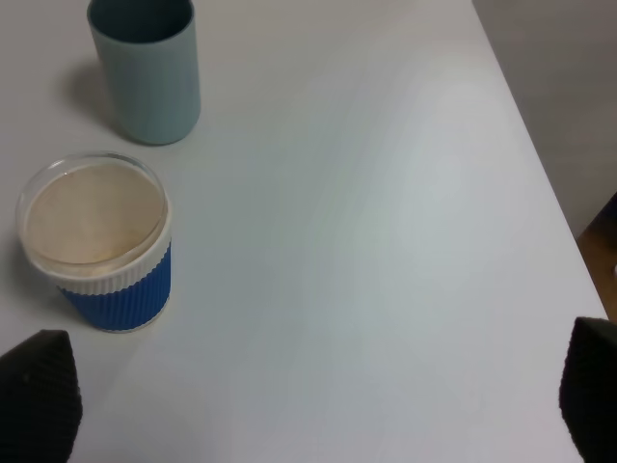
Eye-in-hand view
the spot at pixel (342, 201) z-depth: 0.441 metres
closest to lens, the spot at pixel (573, 146) or the spot at pixel (170, 375): The spot at pixel (170, 375)
depth of the blue-banded white cup near (97, 240): 0.334 metres
sensor-to-spot at pixel (3, 234) distance: 0.386 metres
lens-to-spot at pixel (317, 197) distance: 0.440 metres
Euclidean the spot at pixel (131, 89)–the blue-banded white cup near (97, 240): 0.118 metres
distance between the spot at pixel (3, 234) and the spot at pixel (479, 224): 0.332 metres
depth to the spot at pixel (479, 224): 0.444 metres
